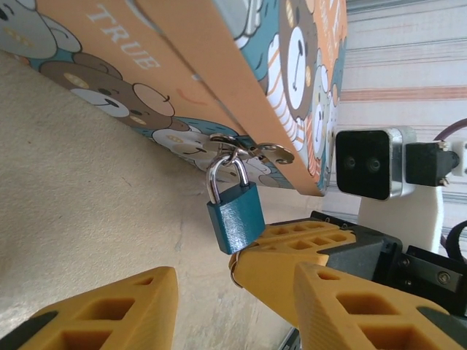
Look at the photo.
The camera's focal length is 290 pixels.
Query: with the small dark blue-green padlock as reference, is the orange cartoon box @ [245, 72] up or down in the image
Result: Up
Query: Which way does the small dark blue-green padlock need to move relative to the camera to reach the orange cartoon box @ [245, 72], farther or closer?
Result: Closer
